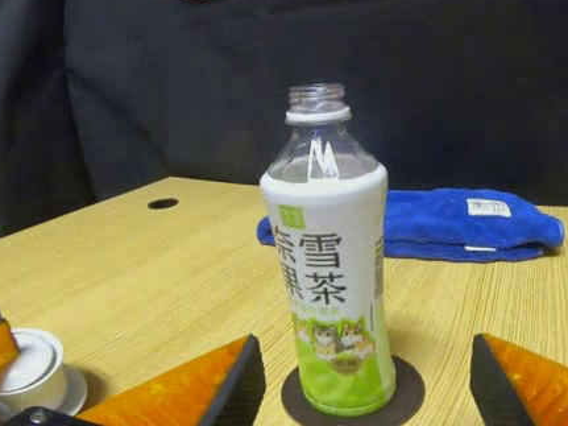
What's the camera depth reading for the coaster at (405, 400), in cm? Number only.
22.2
What is the distance between the camera and the surface at (161, 62), in cm? Number only.
69.8
Which is more close to camera, the surface at (390, 82) or the surface at (38, 197)?
surface at (390, 82)
is the surface at (407, 333) nearer to camera compared to the surface at (247, 267)
Return a boolean.
True
Range to the surface at (152, 149), in cm? Number only.
80.6
Range to the surface at (356, 25), in cm? Number only.
47.3
